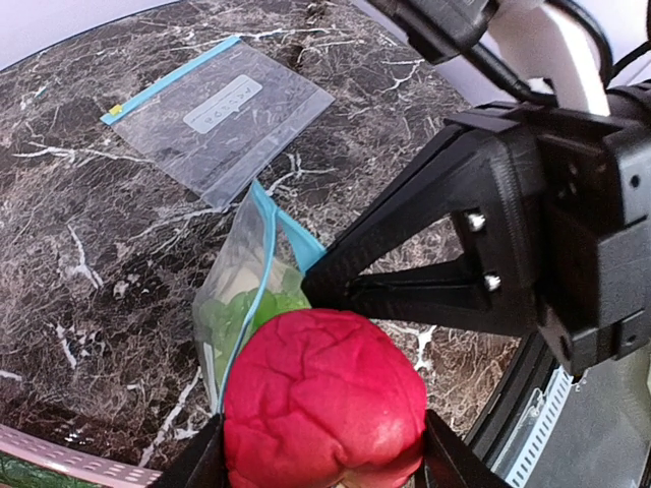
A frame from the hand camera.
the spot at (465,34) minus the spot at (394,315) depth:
-4.7 cm
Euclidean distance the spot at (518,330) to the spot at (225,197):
28.4 cm
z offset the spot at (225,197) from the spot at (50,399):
12.0 cm
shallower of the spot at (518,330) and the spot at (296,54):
The spot at (518,330)
